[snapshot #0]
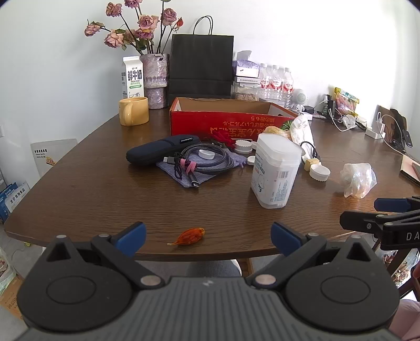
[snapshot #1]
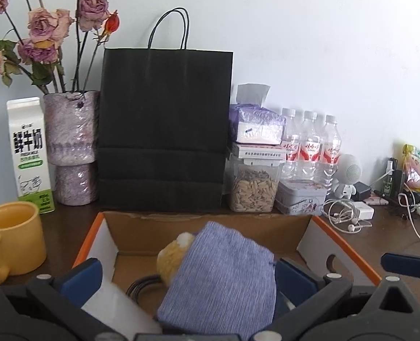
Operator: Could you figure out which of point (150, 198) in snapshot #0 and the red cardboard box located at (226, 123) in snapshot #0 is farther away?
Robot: red cardboard box located at (226, 123) in snapshot #0
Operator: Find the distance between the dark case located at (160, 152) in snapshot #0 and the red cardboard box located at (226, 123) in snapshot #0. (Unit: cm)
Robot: 17.8
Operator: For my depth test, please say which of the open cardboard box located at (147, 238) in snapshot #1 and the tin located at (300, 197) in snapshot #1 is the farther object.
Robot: tin
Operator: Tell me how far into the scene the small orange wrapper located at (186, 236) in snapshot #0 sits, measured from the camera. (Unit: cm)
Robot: 19.2
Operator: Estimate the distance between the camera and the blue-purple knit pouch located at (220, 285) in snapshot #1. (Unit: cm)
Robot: 22.6
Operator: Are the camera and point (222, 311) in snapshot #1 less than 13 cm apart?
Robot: No
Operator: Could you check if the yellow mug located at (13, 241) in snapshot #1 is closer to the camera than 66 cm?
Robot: Yes
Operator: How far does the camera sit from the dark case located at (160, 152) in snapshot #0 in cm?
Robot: 32.1
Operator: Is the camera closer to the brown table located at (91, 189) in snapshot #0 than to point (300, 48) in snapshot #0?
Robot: Yes
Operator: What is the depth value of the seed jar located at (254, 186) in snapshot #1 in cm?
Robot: 55.7
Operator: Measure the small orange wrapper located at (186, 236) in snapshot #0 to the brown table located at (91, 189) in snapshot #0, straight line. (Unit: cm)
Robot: 18.2
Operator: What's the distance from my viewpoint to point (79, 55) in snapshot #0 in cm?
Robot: 68.2
